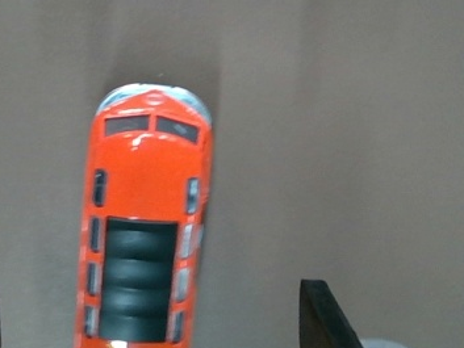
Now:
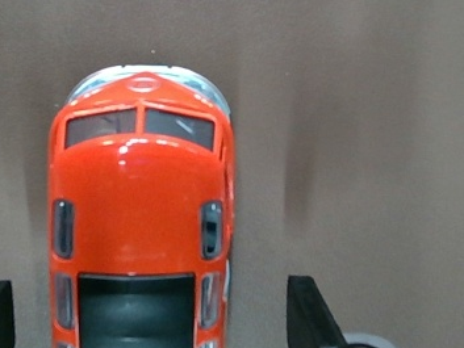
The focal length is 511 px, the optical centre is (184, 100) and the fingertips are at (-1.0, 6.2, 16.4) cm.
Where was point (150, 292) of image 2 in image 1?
[150, 231]
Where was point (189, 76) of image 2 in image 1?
[185, 95]
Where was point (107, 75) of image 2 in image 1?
[130, 90]
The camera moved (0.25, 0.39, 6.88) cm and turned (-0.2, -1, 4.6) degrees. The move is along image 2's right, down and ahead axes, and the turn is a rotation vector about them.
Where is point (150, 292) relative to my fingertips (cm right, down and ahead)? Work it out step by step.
In image 1: (150, 231)
Lens distortion: small
Corrected for the turn = (150, 231) rotated by (0.2, 1, -4.6) degrees = (169, 231)
Parallax in y = 231 - 292 = -61 px
Pixels from centre = 231 - 100 = 131 px
Depth = (focal length * move down - pixels from centre * move ahead) / parallax = (511 * 0.39 - 131 * 6.88) / (-61) = (199.29 - 901.28) / (-61) = -701.99 / (-61) = 11.5 cm
Right of the camera = (x - centre x) * depth / focal length = (150 - 184) * 11.5 / 511 = -0.8 cm
Down from the camera = (y - centre y) * depth / focal length = (292 - 100) * 11.5 / 511 = 4.3 cm
Offset = (right, down, depth) - fingertips = (-0.8, 4.3, 11.5) - (-1.0, 6.2, 16.4) = (0.2, -1.9, -4.9) cm
If I closed now, would that point be between the fingertips? no
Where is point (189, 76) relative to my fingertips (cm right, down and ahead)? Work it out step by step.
In image 1: (185, 95)
Lens distortion: small
Corrected for the turn = (185, 95) rotated by (0.2, 1, -4.6) degrees = (193, 93)
Parallax in y = 93 - 76 = 17 px
Pixels from centre = 93 - 100 = -7 px
Depth = (focal length * move down - pixels from centre * move ahead) / parallax = (511 * 0.39 - (-7) * 6.88) / 17 = (199.29 - (-48.16)) / 17 = 247.45 / 17 = 14.6 cm
Right of the camera = (x - centre x) * depth / focal length = (189 - 184) * 14.6 / 511 = 0.1 cm
Down from the camera = (y - centre y) * depth / focal length = (76 - 100) * 14.6 / 511 = -0.7 cm
Offset = (right, down, depth) - fingertips = (0.1, -0.7, 14.6) - (-1.0, 6.2, 16.4) = (1.1, -6.9, -1.8) cm
If I closed now, would that point be between the fingertips? no
